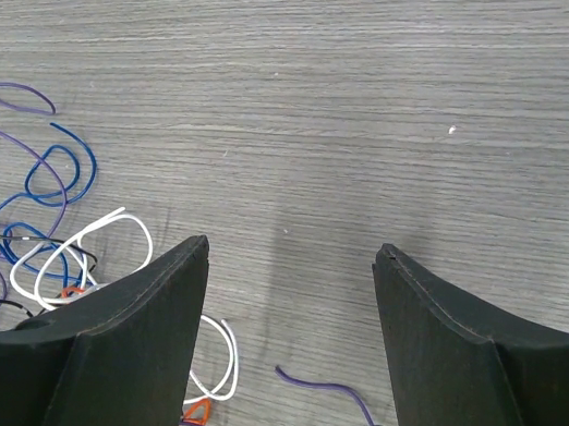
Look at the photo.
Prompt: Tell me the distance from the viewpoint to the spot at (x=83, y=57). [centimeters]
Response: About 26 cm.

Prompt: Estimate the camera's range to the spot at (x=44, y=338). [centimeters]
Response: About 6 cm.

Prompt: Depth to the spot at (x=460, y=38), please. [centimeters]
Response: About 19 cm.

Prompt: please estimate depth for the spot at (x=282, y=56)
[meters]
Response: About 0.22 m.

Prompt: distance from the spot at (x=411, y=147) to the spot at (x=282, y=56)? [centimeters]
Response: About 8 cm.

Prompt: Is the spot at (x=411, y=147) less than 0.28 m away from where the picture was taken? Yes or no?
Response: Yes.

